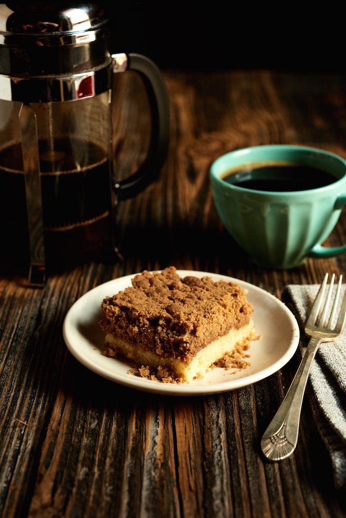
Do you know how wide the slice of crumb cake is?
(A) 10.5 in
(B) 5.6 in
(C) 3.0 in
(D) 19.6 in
C
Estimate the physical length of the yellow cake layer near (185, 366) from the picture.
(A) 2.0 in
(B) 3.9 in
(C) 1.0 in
B
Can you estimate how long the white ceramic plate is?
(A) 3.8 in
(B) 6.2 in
B
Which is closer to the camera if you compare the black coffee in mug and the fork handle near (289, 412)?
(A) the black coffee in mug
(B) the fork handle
B
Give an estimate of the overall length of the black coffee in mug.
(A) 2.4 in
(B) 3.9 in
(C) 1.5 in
B
